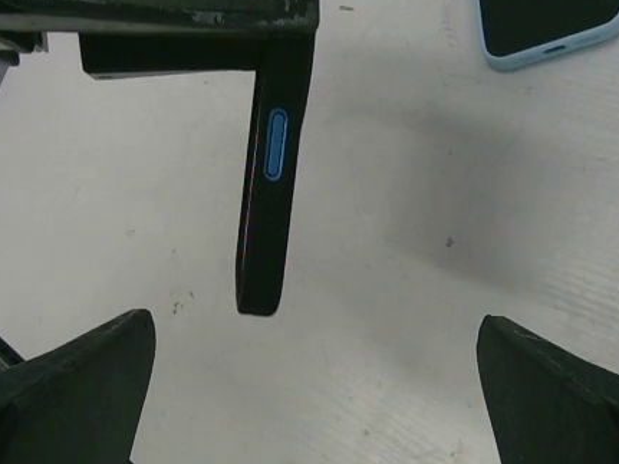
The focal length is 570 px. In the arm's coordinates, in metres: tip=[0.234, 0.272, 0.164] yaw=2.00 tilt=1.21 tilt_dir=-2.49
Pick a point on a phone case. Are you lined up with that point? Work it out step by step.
Phone case: at (606, 32)
Going straight down, the gripper lands at: (483, 372)
Error right in the picture ≈ 0.078 m
Error up in the picture ≈ 0.166 m
Picture right, in the arm's axes = (cos(yaw), sin(yaw)) = (cos(2.00), sin(2.00)) = (-0.416, 0.909)
Picture up, in the arm's axes = (-sin(yaw), cos(yaw)) = (-0.909, -0.416)
Move = error right × picture right + error up × picture up = 0.078 × (-0.416, 0.909) + 0.166 × (-0.909, -0.416) = (-0.183, 0.002) m
Goal = tip + move = (0.234, 0.272) + (-0.183, 0.002) = (0.051, 0.274) m
Distance to move = √((-0.183)² + 0.002²) = 0.183 m
Lined up (within 0.02 m)? 0.183 ≥ 0.02, so no
